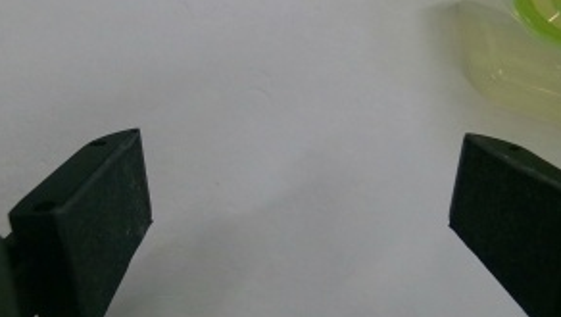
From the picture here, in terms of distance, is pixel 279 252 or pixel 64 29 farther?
pixel 64 29

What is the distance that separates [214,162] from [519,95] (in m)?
0.179

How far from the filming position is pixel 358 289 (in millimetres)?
142

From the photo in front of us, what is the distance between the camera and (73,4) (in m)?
0.173

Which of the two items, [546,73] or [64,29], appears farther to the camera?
[546,73]

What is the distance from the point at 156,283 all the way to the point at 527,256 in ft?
0.317

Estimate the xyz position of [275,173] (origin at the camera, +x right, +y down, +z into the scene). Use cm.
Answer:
(-0.2, 0.6, 15.7)

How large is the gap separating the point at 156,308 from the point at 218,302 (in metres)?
0.018

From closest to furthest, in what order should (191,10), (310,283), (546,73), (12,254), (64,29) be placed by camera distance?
(12,254) < (310,283) < (64,29) < (191,10) < (546,73)

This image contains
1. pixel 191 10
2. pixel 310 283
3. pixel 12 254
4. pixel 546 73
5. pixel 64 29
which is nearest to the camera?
pixel 12 254

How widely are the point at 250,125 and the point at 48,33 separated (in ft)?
0.283

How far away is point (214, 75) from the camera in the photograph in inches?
6.86

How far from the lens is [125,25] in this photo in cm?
17.5

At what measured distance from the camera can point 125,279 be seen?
121mm

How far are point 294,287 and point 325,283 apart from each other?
0.44 inches

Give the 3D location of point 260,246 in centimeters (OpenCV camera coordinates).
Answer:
(-0.7, 3.0, 13.9)

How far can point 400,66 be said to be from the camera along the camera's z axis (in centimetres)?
21.5

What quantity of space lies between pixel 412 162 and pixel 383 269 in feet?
0.178

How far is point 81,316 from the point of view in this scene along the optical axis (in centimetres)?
7.2

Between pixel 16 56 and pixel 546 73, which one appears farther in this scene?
pixel 546 73

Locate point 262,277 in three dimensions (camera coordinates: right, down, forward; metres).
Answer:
(-0.006, 0.038, 0.134)

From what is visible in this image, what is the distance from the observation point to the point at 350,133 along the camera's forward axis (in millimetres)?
180

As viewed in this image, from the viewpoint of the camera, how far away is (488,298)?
15.5cm
